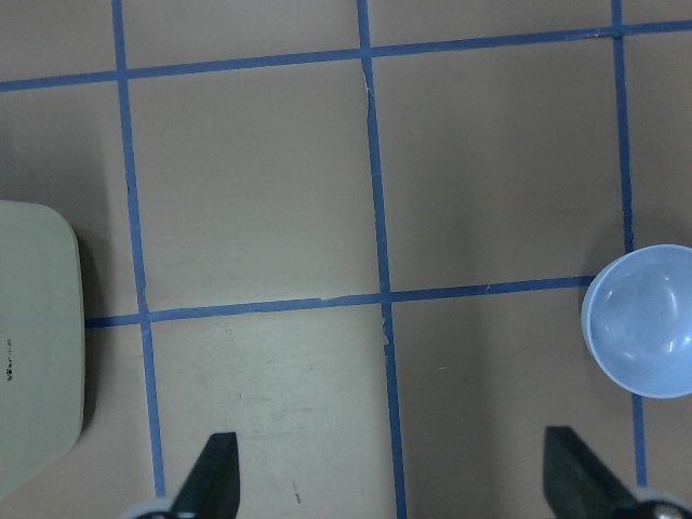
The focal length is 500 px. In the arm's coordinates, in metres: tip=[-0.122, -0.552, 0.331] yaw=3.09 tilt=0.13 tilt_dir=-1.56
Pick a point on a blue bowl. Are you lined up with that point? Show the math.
Blue bowl: at (638, 303)
Spot straight below the gripper: (367, 324)
Error right in the image ≈ 0.261 m
Error up in the image ≈ 0.017 m
Image right, in the arm's axes = (cos(yaw), sin(yaw)) = (cos(3.09), sin(3.09)) = (-0.999, 0.052)
Image up, in the arm's axes = (-sin(yaw), cos(yaw)) = (-0.052, -0.999)
Move = error right * image right + error up * image up = 0.261 * (-0.999, 0.052) + 0.017 * (-0.052, -0.999) = (-0.262, -0.003) m
Target = tip + move = (-0.122, -0.552) + (-0.262, -0.003) = (-0.384, -0.555) m
Distance to move = sqrt((-0.262)^2 + (-0.003)^2) = 0.262 m
Lined up (within 0.02 m)? 0.262 >= 0.02, so no
